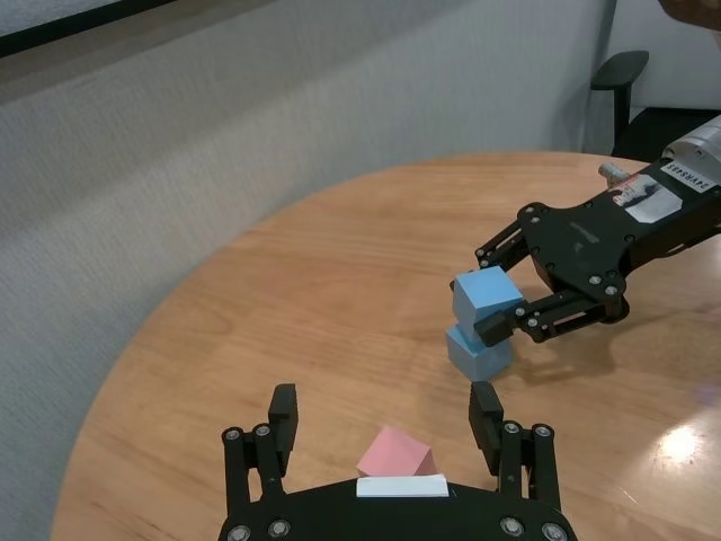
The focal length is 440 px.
Query: From point column 408, row 318, how far is point column 493, row 317?
a. 11.1 centimetres b. 18.2 centimetres
Result: a
Query: For point column 408, row 318 and point column 613, row 94, whose distance to the camera is larger?
a. point column 613, row 94 b. point column 408, row 318
Result: a
Query: depth from camera for point column 153, row 179
a. 20.8 centimetres b. 9.9 centimetres c. 43.7 centimetres
Result: c
Query: How far off is point column 205, row 327 from whoever took this picture?
a. 79.3 centimetres b. 153.1 centimetres c. 41.0 centimetres
Result: c
Query: Can you tell me whether point column 493, row 317 or point column 621, row 153 is closer to the camera?
a. point column 493, row 317 b. point column 621, row 153
Result: a
Query: How far does the camera sit from point column 570, row 294?
a. 24.2 centimetres b. 13.2 centimetres
Result: a
Query: what's the real distance point column 613, row 94 to point column 205, row 327
a. 32.8 centimetres b. 130.9 centimetres c. 65.6 centimetres
Result: b
